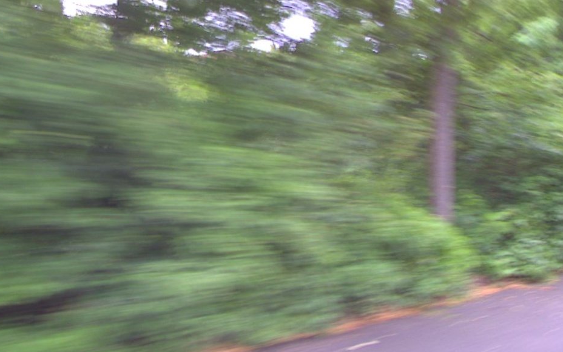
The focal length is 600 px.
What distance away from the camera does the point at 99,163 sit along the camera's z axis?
388 cm

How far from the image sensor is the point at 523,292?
9.04 meters

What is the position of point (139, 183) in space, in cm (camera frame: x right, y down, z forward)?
(-102, 5, 423)

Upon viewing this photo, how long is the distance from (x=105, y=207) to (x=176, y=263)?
68cm

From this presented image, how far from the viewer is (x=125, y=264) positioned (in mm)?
4288

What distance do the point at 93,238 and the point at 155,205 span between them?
50cm

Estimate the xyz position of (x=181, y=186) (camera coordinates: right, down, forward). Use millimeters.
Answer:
(-733, 70, 4340)

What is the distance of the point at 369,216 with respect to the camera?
665cm

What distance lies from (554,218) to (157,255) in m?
8.50

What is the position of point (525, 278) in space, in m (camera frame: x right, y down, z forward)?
(3.65, 1.53, 10.19)

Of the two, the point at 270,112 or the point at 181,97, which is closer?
the point at 181,97

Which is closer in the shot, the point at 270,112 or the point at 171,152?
the point at 171,152

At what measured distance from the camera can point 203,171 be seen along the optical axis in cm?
428

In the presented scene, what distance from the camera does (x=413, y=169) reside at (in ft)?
43.4

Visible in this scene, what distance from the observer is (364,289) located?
7.49 meters

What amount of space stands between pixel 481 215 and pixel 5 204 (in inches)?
363

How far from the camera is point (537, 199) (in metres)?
10.7

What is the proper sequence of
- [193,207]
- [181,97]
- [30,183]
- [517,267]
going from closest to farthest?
1. [30,183]
2. [193,207]
3. [181,97]
4. [517,267]

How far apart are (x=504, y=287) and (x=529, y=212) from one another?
60.7 inches

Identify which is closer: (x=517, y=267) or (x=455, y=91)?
(x=517, y=267)

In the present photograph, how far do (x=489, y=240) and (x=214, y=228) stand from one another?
644 cm

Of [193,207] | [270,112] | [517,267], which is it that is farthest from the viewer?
[517,267]

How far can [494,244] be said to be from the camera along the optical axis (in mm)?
9974
